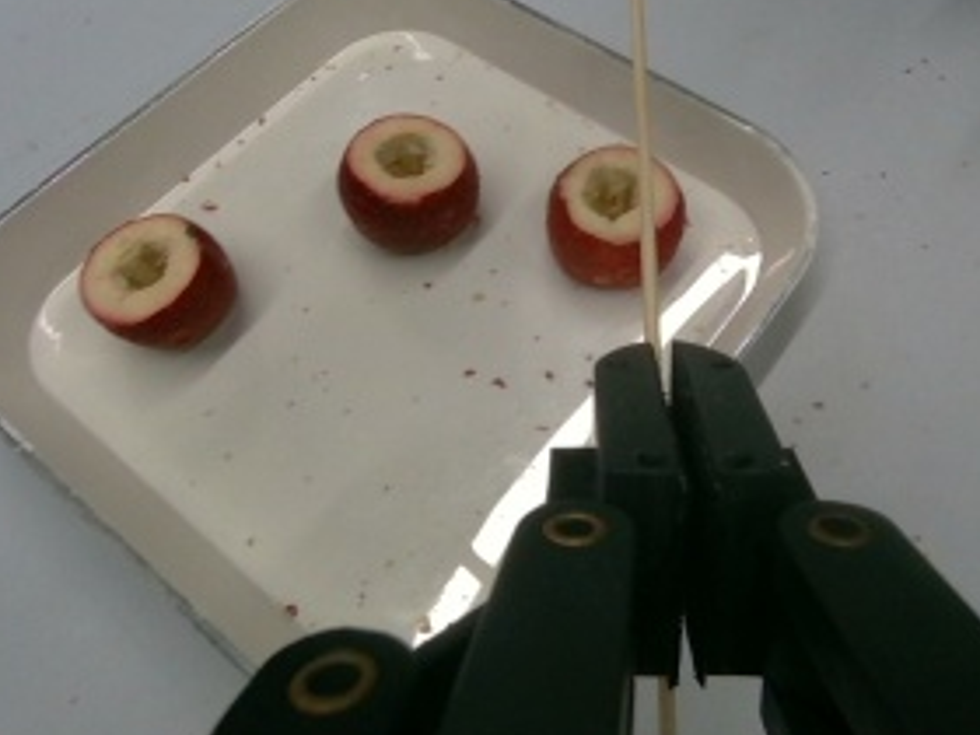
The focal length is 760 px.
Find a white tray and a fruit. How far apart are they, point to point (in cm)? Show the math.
White tray: pixel (302, 460), depth ≈ 15.8 cm
Fruit: pixel (159, 285), depth ≈ 15.6 cm
Difference across the image ≈ 4.6 cm
Depth difference = 15.8 − 15.6 = 0.2 cm
Distance = √(difference across the image² + depth difference²) = √(4.6² + 0.2²) = 4.6 cm
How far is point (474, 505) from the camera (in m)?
0.154
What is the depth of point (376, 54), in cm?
21.0
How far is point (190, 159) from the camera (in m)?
0.192
